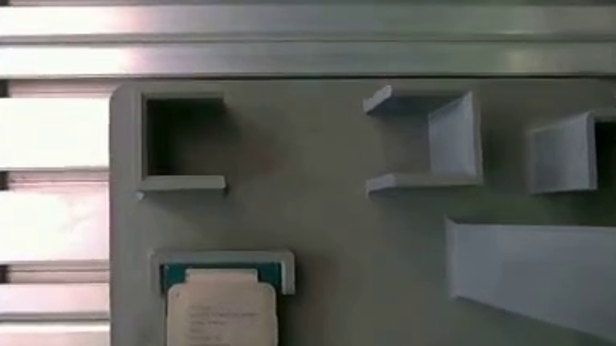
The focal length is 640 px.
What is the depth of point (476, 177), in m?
0.23
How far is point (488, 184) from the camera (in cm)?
27.0
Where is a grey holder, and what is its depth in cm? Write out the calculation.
Location: (607, 147)
Edge pixels: (593, 111), (597, 189)
Size in the image = √((597 - 593)² + (189 - 111)²) = 78 px
Real size ≈ 2.8 cm
Distance from the camera = focal length · real size / size in the image = 640 · 2.8 / 78 = 23.0 cm
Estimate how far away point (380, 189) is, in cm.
24.7
